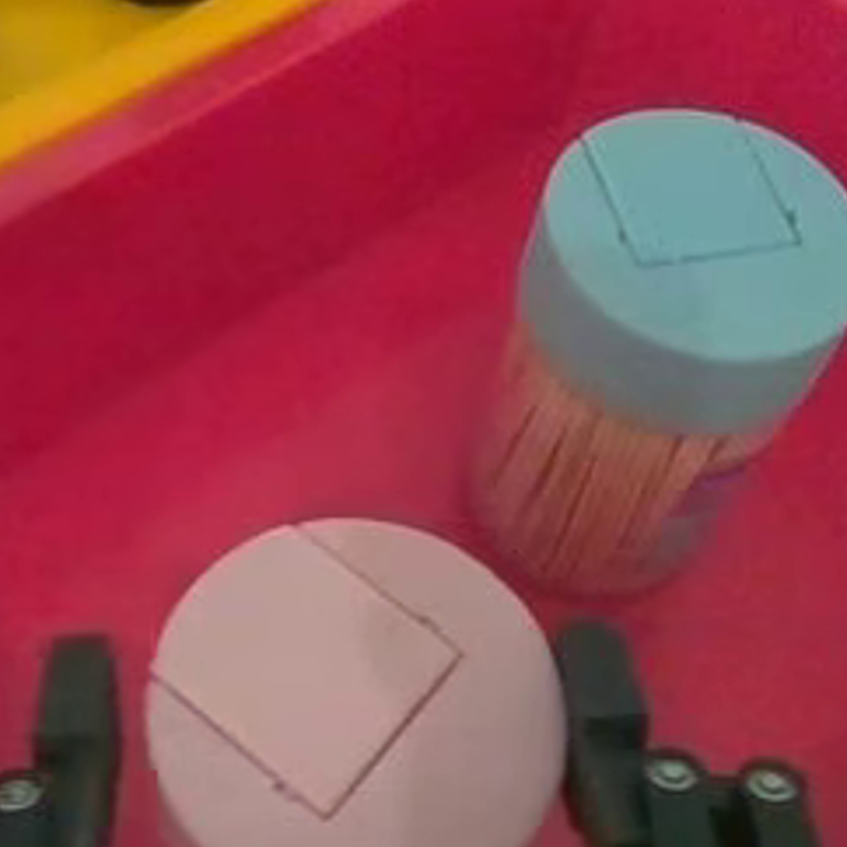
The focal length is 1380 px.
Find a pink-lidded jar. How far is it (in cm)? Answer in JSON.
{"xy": [362, 726], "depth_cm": 14.2}
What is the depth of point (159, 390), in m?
0.27
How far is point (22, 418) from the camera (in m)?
0.25
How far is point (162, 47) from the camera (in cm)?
23.5
